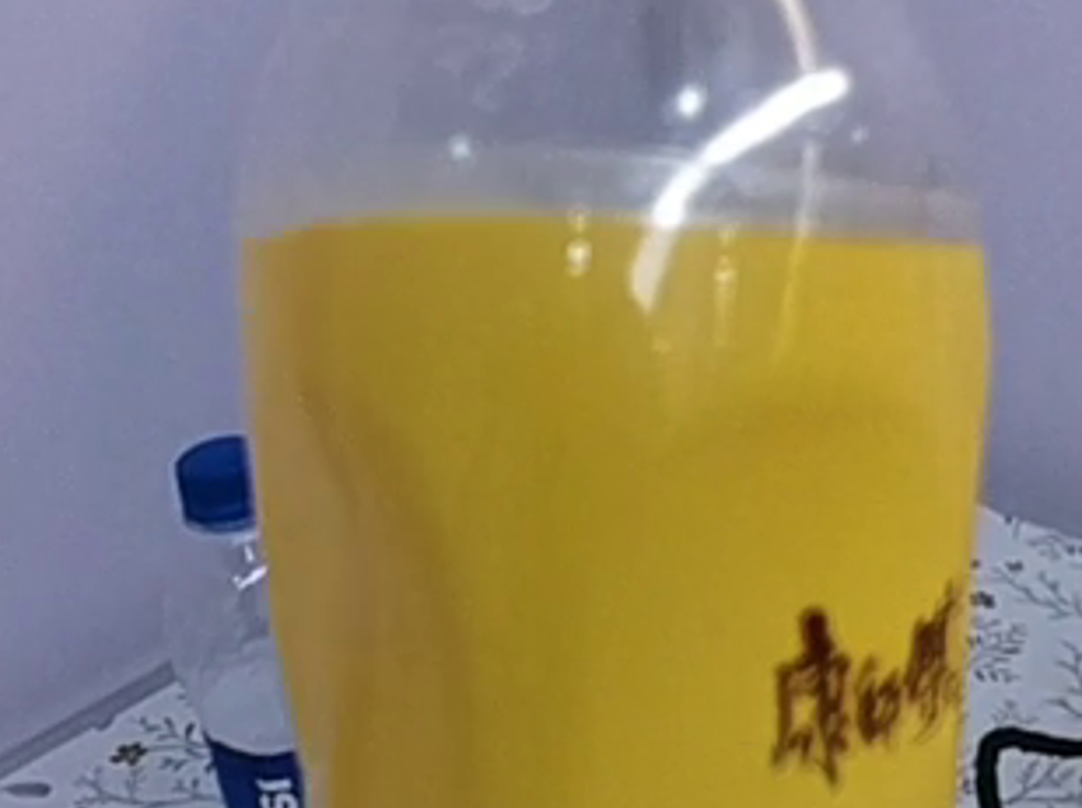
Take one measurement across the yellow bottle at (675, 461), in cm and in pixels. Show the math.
Real span ≈ 3.5 cm
Edges: (257, 461), (982, 461)
Apparent span = 982 − 257 = 725 px
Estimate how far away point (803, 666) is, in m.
0.05
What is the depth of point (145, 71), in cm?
55.2
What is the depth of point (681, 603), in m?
0.05
